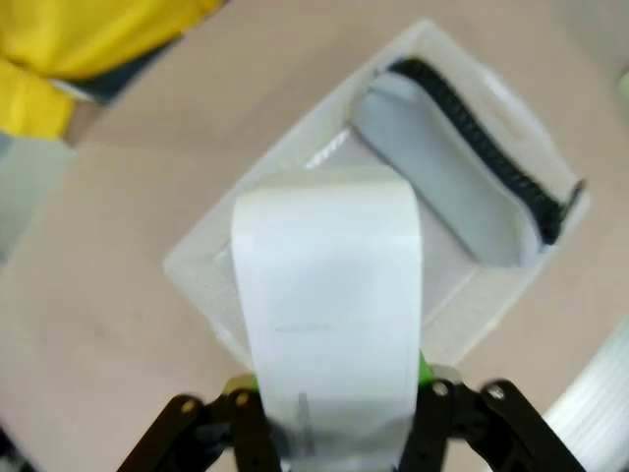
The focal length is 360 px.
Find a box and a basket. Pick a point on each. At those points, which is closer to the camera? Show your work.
Box: at (329, 295), depth ≈ 8.7 cm
Basket: at (201, 285), depth ≈ 26.9 cm
Compare the depths: 8.7 < 26.9
Answer: box
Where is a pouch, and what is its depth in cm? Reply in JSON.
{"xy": [432, 177], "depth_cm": 28.2}
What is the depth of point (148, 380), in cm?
33.2
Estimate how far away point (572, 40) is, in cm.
31.7
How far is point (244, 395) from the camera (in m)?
0.104
